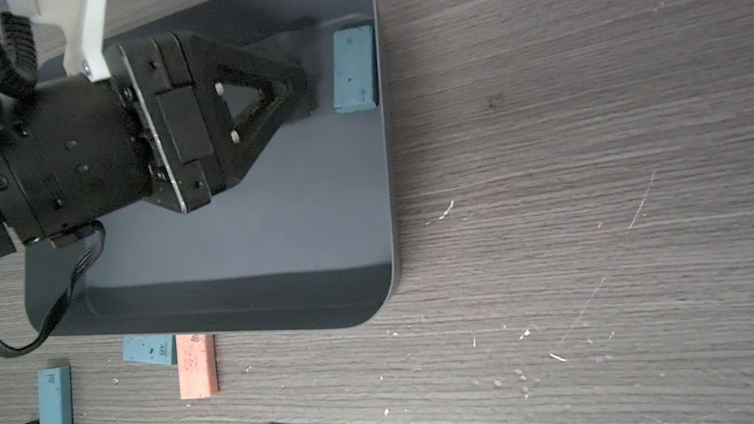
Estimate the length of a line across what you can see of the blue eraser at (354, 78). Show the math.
Actual size ~ 4.8 cm
Edge pixels: (353, 27), (355, 111)
Apparent size = sqrt((355 - 353)**2 + (111 - 27)**2) = 84 px
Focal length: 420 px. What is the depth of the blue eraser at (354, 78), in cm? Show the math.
Depth = focal length * actual size / apparent size = 420 * 4.8 / 84 = 24.0 cm
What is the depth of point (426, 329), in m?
0.236
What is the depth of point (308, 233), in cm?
26.6
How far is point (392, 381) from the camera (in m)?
0.240
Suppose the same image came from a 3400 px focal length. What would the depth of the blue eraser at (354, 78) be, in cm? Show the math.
Depth = focal length * actual size / apparent size = 3400 * 4.8 / 84 = 194.3 cm
